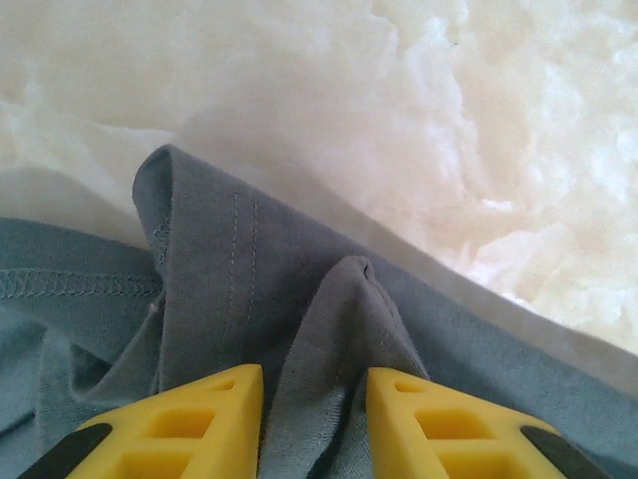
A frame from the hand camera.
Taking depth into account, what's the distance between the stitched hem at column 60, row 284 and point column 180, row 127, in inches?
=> 2.3 inches
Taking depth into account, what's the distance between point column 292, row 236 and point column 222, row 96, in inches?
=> 2.0 inches
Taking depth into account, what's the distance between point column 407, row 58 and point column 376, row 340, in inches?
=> 3.9 inches
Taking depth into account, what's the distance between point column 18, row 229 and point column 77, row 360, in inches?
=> 1.5 inches
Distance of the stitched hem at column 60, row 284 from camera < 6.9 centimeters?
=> no
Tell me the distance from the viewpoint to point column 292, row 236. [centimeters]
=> 11.4 centimeters
